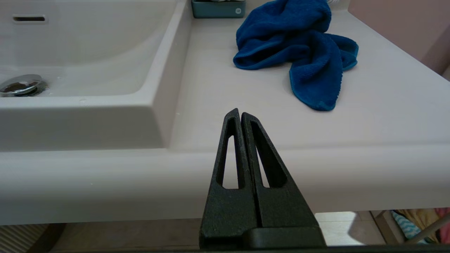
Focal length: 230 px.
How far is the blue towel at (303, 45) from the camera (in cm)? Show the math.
True size ≈ 17.5 cm
Edges: (248, 15), (348, 70)
Apparent size = √((348 − 248)² + (70 − 15)²) = 114 px
Distance from the camera = focal length × true size ÷ apparent size = 230 × 17.5 ÷ 114 = 35.3 cm
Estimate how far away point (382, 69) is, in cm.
34.3
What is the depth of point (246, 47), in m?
0.34
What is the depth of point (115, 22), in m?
0.44
